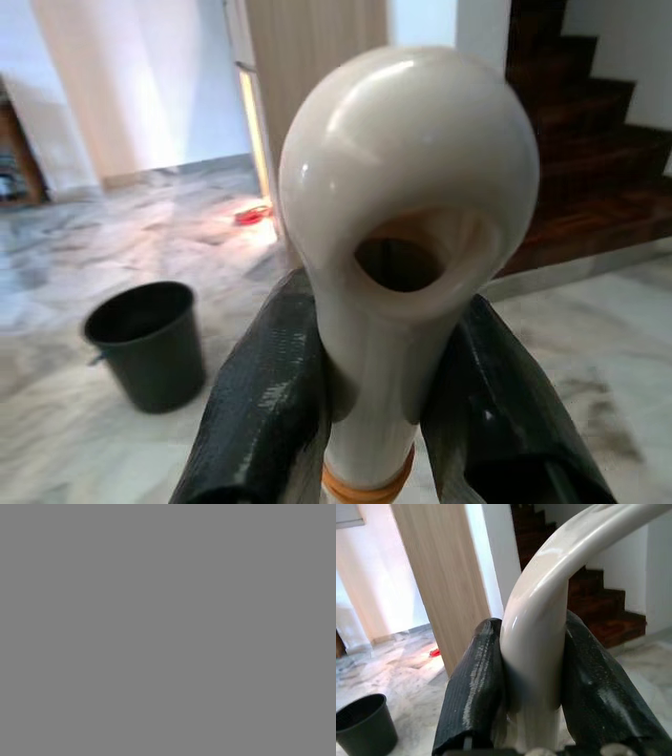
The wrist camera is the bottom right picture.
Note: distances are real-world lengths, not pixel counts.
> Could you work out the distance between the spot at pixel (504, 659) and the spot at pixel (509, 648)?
5 millimeters
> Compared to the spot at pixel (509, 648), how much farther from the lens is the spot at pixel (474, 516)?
1075 millimeters
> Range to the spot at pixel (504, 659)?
67 millimeters
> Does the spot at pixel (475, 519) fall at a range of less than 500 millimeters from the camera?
no
